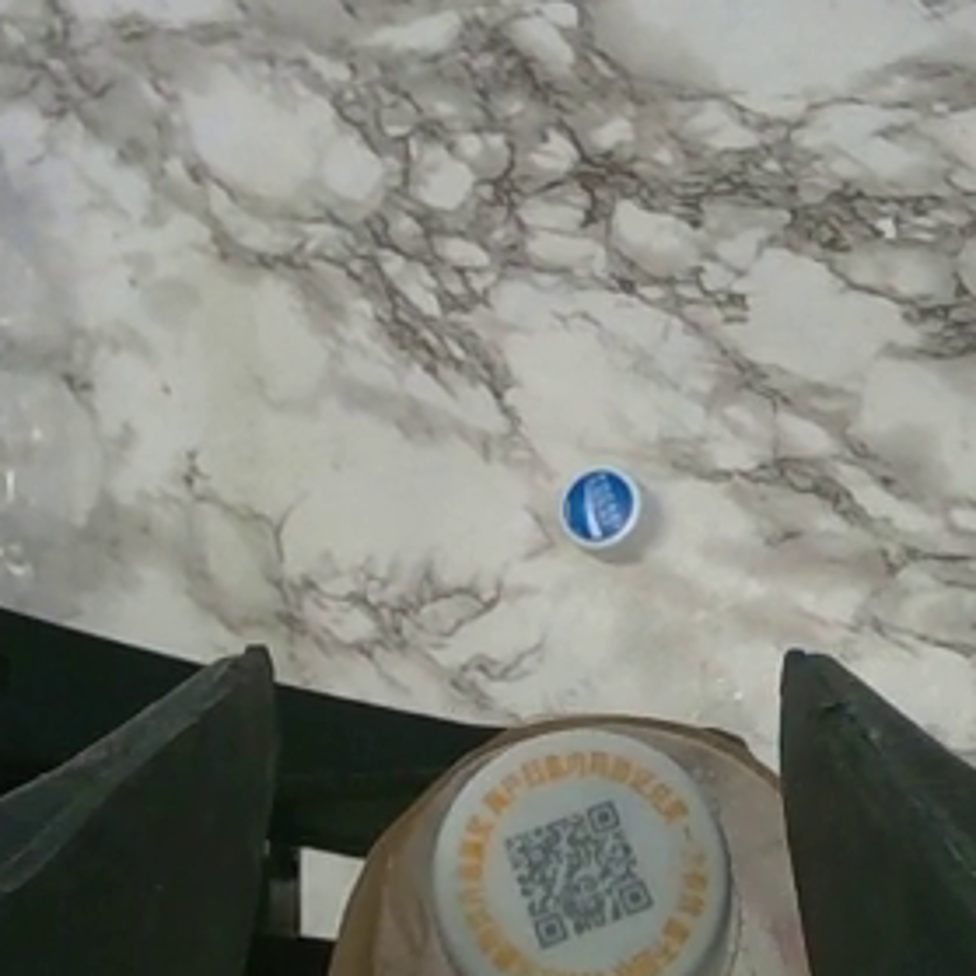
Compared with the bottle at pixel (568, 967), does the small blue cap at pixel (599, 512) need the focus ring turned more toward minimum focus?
no
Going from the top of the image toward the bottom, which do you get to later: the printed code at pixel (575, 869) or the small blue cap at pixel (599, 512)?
the printed code
